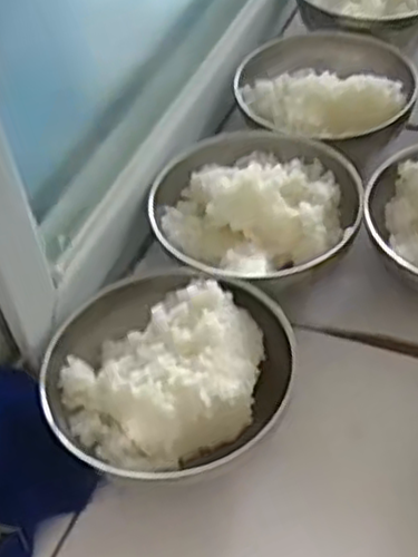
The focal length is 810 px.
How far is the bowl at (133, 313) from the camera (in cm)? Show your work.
Edges: (39, 374), (294, 374)
True size: about 16.5 cm
Size in the image = 294 - 39 = 255 px
Depth = focal length * true size / size in the image = 810 * 16.5 / 255 = 52.4 cm
